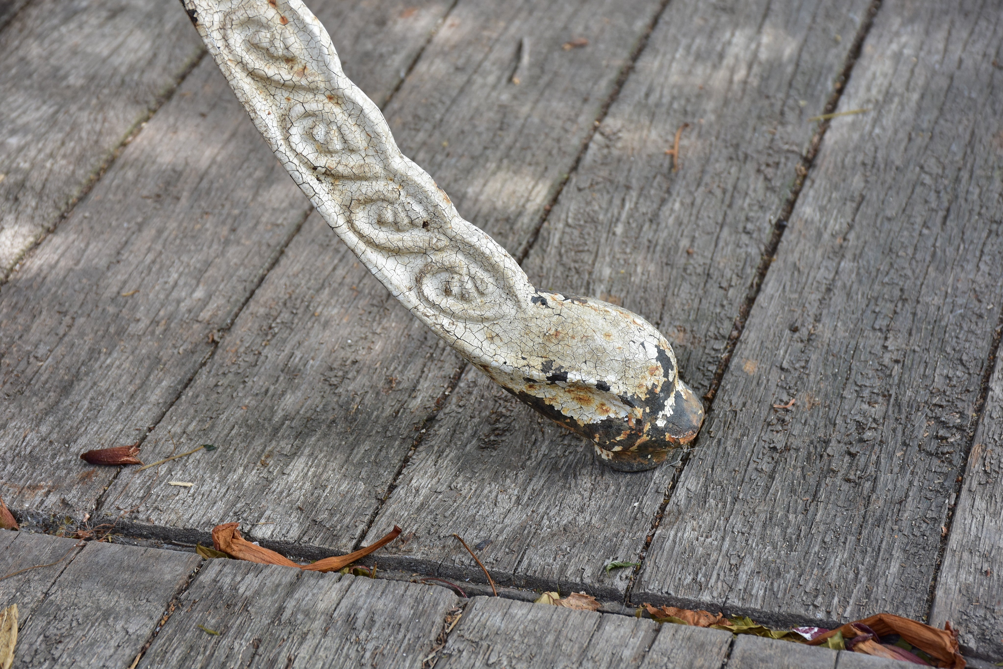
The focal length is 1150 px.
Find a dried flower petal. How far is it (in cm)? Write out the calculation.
Pixel: (113, 455)
Opposite edges: (80, 457), (138, 453)
Apparent span = sqrt((138 - 80)^2 + (457 - 453)^2) = 58 px
True span ≈ 3.2 cm
Distance from the camera = focal length * true span / apparent span = 1150 * 3.2 / 58 = 63.4 cm
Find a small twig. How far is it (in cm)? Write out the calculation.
Pixel: (175, 456)
Opposite edges: (137, 469), (213, 445)
Apparent span = sqrt((213 - 137)^2 + (469 - 445)^2) = 80 px
True span ≈ 4.4 cm
Distance from the camera = focal length * true span / apparent span = 1150 * 4.4 / 80 = 63.2 cm
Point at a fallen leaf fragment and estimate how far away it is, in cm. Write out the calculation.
Pixel: (267, 557)
Opposite edges: (197, 549), (399, 534)
Apparent span = sqrt((399 - 197)^2 + (549 - 534)^2) = 203 px
True span ≈ 10.5 cm
Distance from the camera = focal length * true span / apparent span = 1150 * 10.5 / 203 = 59.5 cm
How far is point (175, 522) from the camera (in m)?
0.615
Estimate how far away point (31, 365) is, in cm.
68.1
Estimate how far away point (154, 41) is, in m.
0.855
